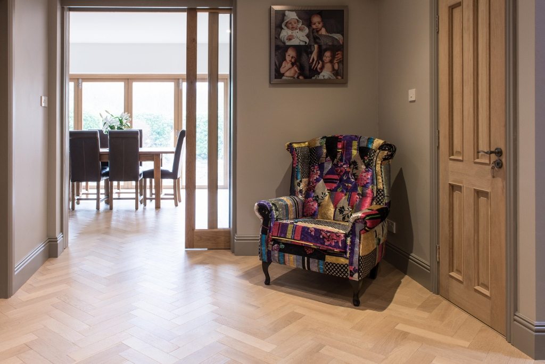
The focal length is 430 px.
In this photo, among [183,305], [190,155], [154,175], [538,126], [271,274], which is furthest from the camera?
[154,175]

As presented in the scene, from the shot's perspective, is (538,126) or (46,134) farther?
(46,134)

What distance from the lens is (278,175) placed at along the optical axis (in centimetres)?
378

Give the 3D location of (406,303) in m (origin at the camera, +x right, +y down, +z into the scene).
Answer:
(0.82, 0.74, 2.65)

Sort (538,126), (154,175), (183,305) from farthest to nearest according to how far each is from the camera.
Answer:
(154,175)
(183,305)
(538,126)

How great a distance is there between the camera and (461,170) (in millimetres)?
2537

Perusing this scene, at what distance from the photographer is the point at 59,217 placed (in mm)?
3746

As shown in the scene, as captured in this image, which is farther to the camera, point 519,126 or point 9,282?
point 9,282

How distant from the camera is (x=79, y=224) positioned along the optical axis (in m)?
5.06

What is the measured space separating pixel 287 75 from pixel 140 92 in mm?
5498

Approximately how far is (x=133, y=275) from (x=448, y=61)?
2.58m

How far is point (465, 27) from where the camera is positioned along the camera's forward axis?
8.04 ft

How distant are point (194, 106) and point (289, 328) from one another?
2319 mm

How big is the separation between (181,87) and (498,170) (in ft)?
23.3

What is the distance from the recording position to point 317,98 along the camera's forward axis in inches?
148

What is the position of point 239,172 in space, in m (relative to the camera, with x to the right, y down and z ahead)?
(-0.28, -0.08, 3.75)

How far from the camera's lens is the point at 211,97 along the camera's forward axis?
12.8 ft

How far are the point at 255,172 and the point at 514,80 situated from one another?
2180 mm

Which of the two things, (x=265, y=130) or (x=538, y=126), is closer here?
(x=538, y=126)

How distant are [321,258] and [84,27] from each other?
6366mm

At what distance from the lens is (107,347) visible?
6.66 ft

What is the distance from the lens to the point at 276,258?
2.91m

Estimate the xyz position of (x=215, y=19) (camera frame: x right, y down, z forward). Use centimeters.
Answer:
(-51, -145, 387)
